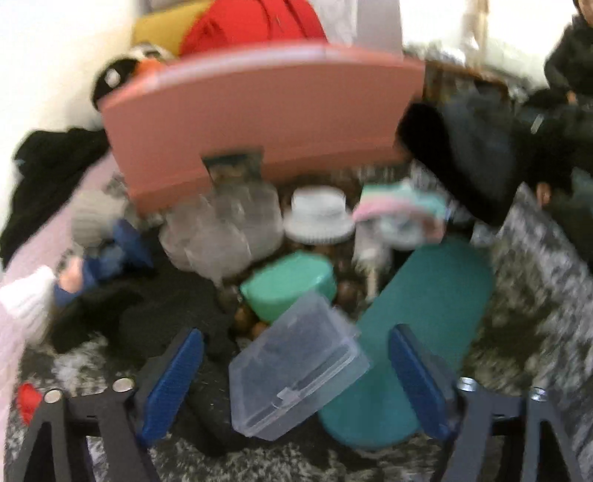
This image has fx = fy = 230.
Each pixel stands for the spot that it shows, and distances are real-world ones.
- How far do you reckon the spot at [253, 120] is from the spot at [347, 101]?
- 9.5 cm
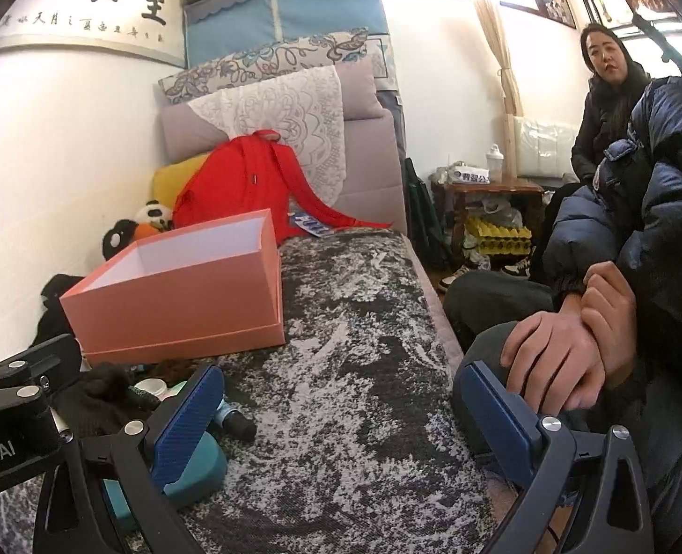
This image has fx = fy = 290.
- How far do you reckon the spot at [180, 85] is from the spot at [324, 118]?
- 63.5 cm
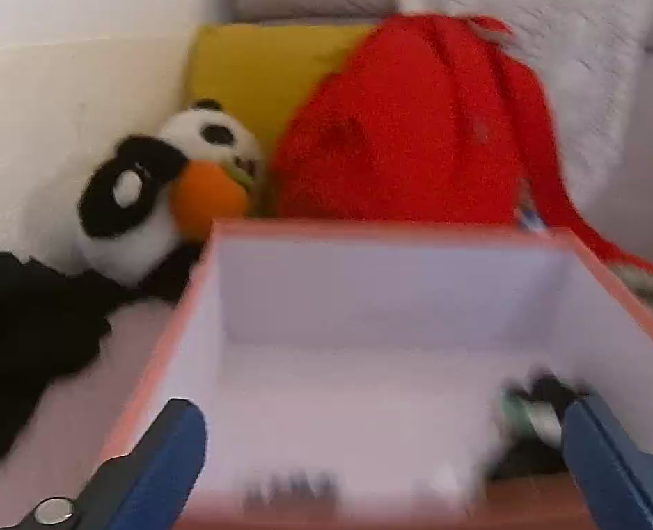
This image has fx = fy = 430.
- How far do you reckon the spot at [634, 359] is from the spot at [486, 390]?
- 13.5 cm
